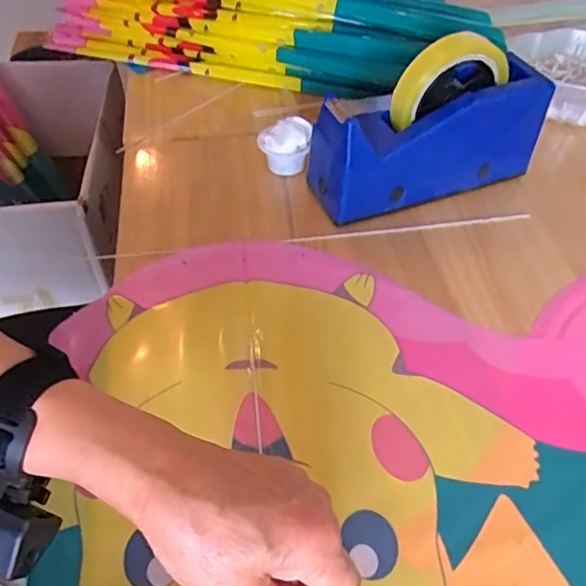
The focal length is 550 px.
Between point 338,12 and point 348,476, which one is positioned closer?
point 348,476

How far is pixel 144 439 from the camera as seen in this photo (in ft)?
0.818

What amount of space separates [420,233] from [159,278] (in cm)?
22.8

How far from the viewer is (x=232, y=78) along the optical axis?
2.207 ft

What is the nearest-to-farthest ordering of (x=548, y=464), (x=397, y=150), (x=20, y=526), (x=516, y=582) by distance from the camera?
(x=20, y=526)
(x=516, y=582)
(x=548, y=464)
(x=397, y=150)

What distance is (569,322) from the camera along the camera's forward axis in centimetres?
41.9

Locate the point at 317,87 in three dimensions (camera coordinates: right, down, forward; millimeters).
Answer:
(28, -238, 633)

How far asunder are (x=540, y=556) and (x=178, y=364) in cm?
25.4

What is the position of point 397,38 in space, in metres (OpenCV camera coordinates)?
(0.113, -0.277, 0.596)

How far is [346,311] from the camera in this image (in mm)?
423

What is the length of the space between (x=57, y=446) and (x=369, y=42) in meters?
0.526

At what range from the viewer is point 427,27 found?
23.48 inches

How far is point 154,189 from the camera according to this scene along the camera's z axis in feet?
1.762

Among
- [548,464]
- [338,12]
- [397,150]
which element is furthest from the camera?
[338,12]

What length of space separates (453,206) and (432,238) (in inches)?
1.78

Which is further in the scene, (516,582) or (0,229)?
(0,229)

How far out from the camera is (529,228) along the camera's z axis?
49.0cm

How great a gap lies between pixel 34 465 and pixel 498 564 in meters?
0.251

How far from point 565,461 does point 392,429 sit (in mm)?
109

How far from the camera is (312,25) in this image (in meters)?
0.643

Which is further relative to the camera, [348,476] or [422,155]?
[422,155]

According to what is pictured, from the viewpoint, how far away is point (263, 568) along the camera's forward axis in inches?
9.17

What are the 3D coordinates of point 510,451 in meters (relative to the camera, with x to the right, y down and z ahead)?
(0.139, 0.101, 0.349)
